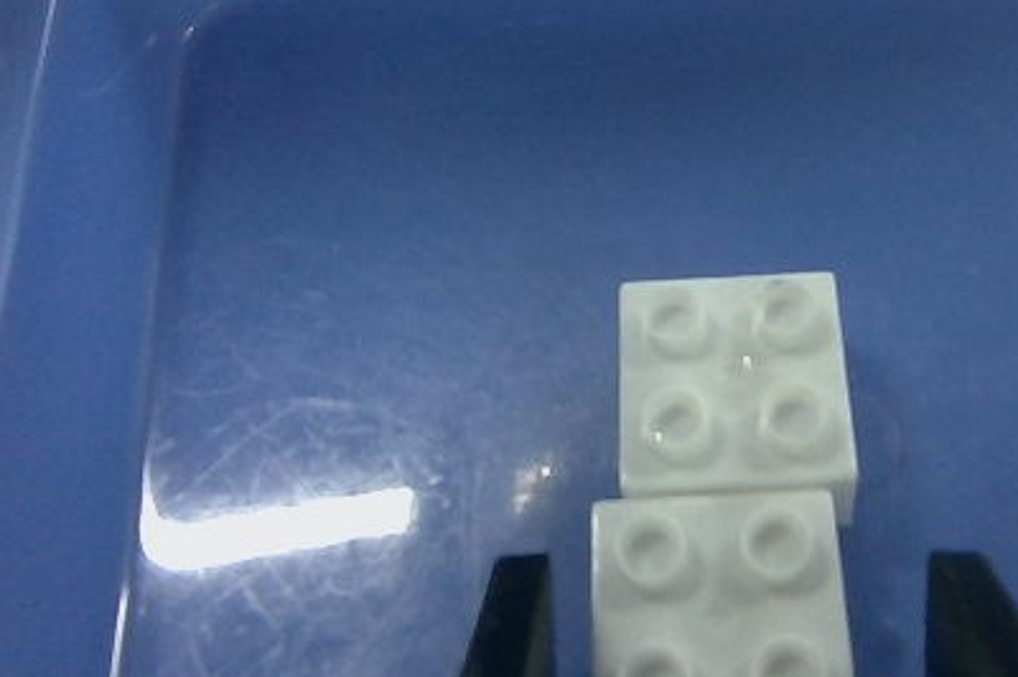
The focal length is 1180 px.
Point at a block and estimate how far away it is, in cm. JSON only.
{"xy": [716, 589], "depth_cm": 15.0}
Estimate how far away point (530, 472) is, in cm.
18.1
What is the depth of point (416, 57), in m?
0.231
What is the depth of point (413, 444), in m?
0.185
